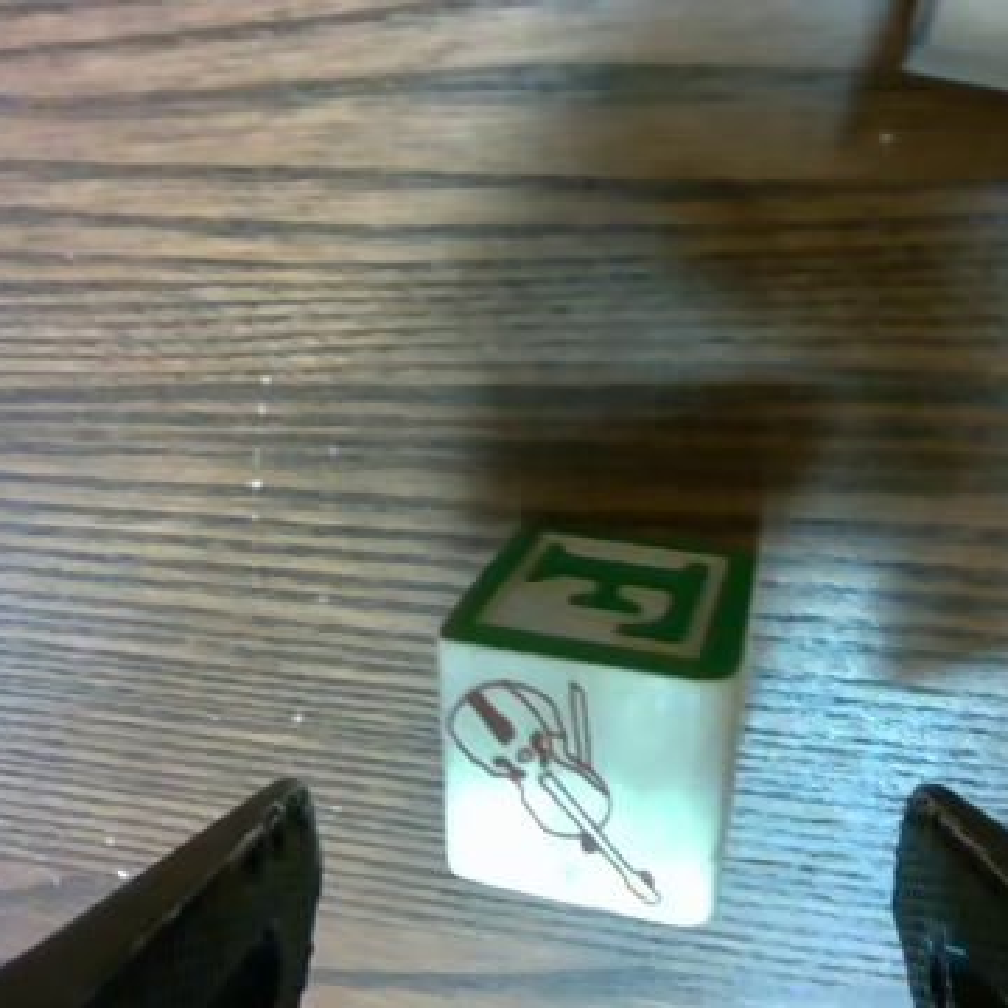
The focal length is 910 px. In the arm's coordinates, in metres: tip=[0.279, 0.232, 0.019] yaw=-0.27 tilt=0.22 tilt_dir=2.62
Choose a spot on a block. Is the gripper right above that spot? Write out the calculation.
Block: at (595, 631)
Spot straight below the gripper: (600, 833)
Offset right in the image ≈ -0.001 m
Offset up in the image ≈ 0.023 m
Image right, in the arm's axes = (cos(yaw), sin(yaw)) = (cos(-0.27), sin(-0.27)) = (0.964, -0.267)
Image up, in the arm's axes = (-sin(yaw), cos(yaw)) = (0.267, 0.964)
Move = offset right · image right + offset up · image up = -0.001 · (0.964, -0.267) + 0.023 · (0.267, 0.964) = (0.005, 0.022) m
Goal = tip + move = (0.279, 0.232) + (0.005, 0.022) = (0.284, 0.254) m
Distance to move = √(0.005² + 0.022²) = 0.023 m
Lined up (within 0.02 m)? 0.023 ≥ 0.02, so no
